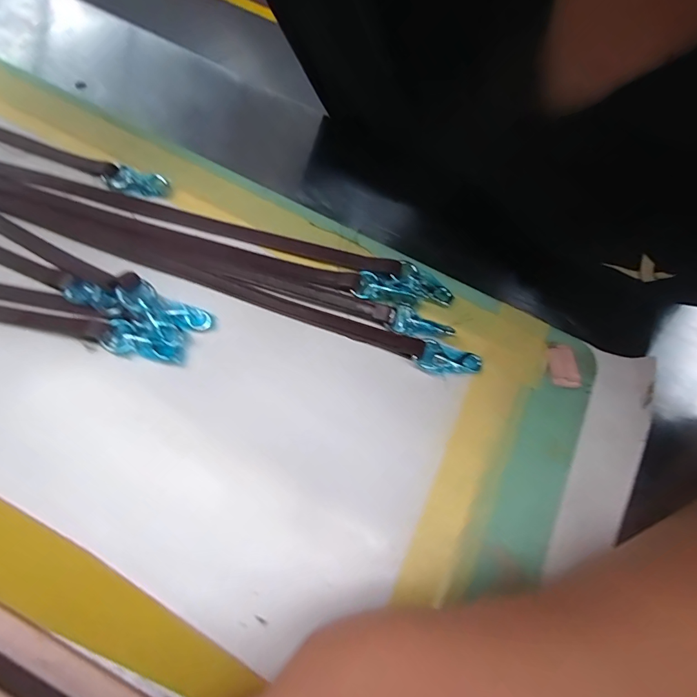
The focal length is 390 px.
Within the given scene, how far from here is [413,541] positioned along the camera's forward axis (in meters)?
0.239

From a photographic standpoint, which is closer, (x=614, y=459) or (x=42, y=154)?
(x=614, y=459)

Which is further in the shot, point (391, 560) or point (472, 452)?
point (472, 452)

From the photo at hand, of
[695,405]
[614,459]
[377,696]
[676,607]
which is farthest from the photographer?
[695,405]

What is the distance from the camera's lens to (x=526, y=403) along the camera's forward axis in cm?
27.5

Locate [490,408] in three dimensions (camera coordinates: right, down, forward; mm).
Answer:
(100, 42, 275)

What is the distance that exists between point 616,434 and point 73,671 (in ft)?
1.162

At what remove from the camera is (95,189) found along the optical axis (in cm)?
30.5

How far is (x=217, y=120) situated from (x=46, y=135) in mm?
140

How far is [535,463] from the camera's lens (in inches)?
10.38

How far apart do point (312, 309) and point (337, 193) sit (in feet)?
0.584

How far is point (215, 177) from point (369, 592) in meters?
0.322

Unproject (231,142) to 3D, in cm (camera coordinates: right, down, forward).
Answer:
(-11.4, -20.1, 38.1)

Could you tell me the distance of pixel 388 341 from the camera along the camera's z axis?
0.909 ft

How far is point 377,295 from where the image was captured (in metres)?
0.287

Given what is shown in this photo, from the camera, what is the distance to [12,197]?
0.298 meters

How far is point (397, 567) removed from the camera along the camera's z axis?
23.0cm

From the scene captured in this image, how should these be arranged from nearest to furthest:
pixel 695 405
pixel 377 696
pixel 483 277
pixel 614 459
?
pixel 377 696, pixel 614 459, pixel 483 277, pixel 695 405

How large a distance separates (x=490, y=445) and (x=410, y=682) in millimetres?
142

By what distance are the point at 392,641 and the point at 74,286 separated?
0.953 ft

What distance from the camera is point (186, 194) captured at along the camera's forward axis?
310mm

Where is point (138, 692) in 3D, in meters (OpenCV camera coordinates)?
(-0.108, 0.177, 0.200)

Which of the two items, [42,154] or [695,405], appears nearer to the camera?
[42,154]
